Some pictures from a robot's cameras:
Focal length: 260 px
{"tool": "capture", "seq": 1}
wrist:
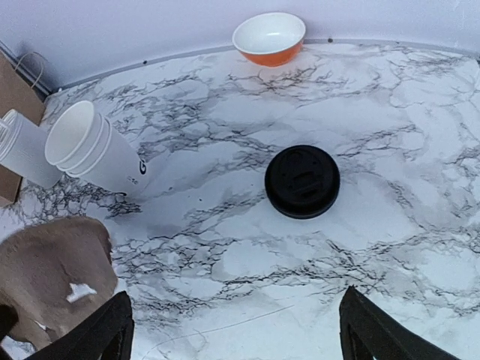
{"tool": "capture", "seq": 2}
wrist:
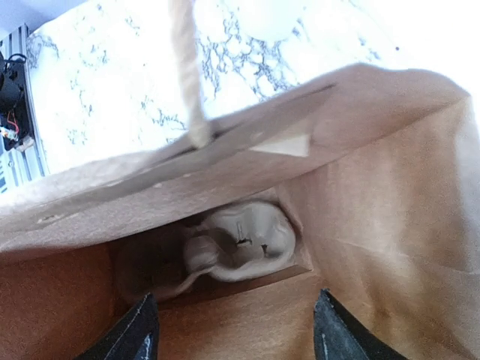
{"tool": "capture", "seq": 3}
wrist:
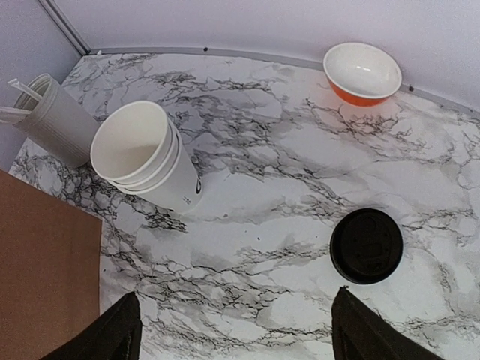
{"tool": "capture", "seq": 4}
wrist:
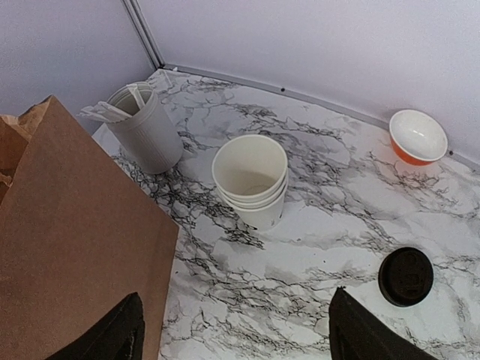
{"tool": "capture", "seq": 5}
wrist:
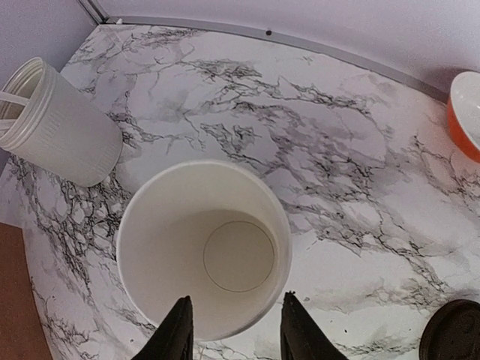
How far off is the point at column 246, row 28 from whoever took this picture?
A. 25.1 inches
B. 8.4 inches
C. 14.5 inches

C

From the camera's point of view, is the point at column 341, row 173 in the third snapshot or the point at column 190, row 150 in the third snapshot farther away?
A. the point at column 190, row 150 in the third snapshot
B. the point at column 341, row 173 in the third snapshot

A

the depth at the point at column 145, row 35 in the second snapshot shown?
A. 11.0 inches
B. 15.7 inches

B

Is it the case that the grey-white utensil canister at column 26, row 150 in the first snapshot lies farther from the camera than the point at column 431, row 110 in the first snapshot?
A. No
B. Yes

B

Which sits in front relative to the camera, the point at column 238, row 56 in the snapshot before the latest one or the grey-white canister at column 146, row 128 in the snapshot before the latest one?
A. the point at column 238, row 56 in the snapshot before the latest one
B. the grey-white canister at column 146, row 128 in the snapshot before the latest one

B

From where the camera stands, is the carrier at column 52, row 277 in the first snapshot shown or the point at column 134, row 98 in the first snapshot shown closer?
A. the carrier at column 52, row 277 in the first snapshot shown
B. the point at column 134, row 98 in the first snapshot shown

A

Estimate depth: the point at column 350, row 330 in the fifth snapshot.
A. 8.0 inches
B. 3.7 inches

A

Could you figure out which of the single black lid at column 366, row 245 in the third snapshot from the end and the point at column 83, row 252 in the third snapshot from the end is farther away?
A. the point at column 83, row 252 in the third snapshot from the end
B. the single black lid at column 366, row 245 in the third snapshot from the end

A

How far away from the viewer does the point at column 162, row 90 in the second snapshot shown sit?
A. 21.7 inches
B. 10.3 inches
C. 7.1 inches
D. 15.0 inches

D

